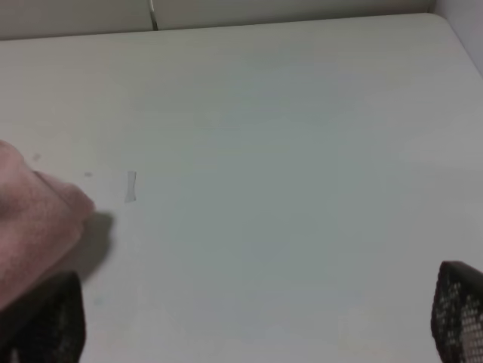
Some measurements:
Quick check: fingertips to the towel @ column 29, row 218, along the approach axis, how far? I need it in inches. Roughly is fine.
about 8 in
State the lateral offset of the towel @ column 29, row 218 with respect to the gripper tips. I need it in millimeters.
left by 162 mm
